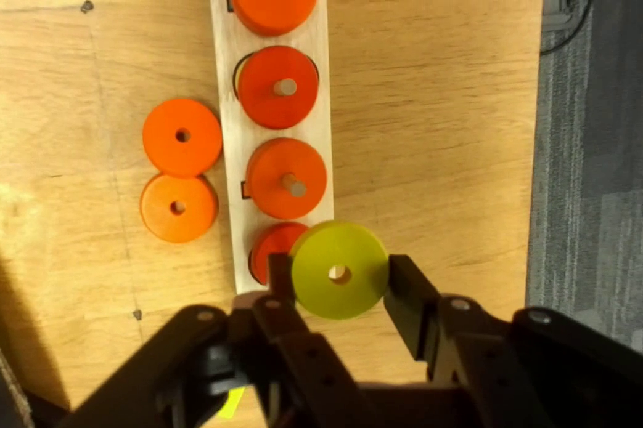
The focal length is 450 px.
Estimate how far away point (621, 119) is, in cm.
124.7
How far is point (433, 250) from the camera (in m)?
0.26
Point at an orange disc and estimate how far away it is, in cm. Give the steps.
Pixel: (180, 133)
Edges: (143, 137), (222, 137)
Size in the image = 222 - 143 = 79 px
True size ≈ 3.6 cm
Depth = focal length * true size / size in the image = 450 * 3.6 / 79 = 20.5 cm
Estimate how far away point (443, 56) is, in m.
0.24
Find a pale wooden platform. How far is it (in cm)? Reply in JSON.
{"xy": [13, 94], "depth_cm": 21.1}
